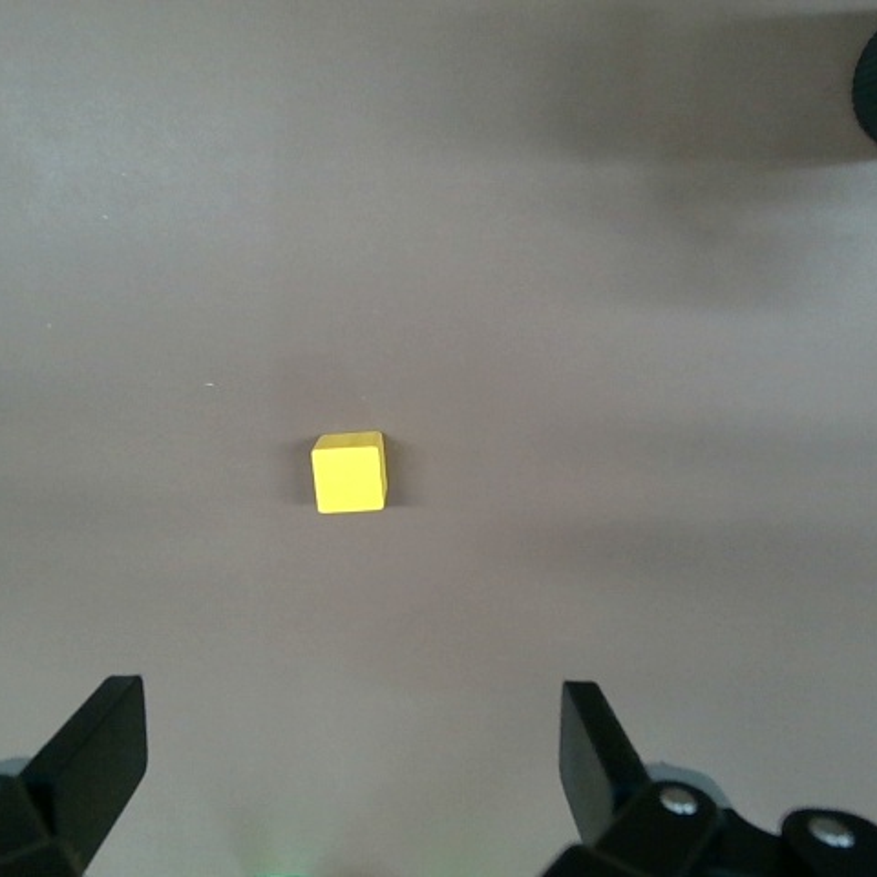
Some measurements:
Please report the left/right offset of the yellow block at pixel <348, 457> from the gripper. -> left by 2.8 cm
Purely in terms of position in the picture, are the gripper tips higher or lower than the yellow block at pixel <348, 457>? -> lower
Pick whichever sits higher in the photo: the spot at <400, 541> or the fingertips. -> the spot at <400, 541>
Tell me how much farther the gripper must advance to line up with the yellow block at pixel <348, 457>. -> 35.3 cm
